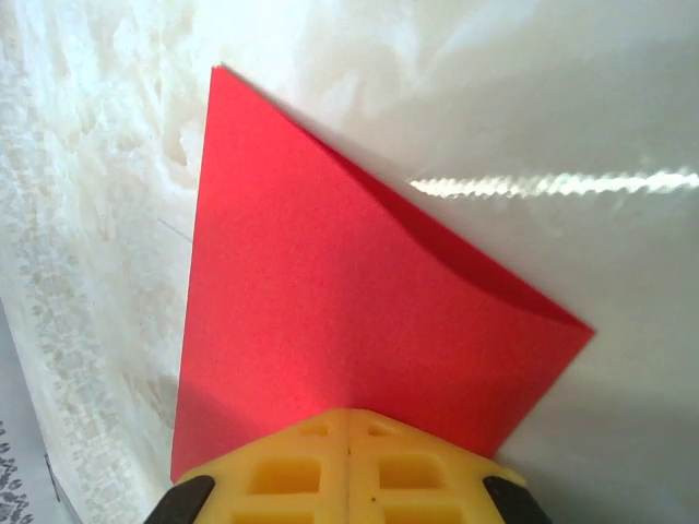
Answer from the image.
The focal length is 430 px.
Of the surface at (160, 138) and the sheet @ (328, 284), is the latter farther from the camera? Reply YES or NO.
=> NO.
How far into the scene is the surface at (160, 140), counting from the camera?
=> Around 12.8 cm.
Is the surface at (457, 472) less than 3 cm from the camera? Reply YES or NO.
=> NO.
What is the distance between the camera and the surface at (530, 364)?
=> Around 6.3 cm.
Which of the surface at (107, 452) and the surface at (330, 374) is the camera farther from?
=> The surface at (107, 452).
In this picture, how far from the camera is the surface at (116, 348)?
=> Around 21.2 cm.
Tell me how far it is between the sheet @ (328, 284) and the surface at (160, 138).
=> Around 7.8 cm.
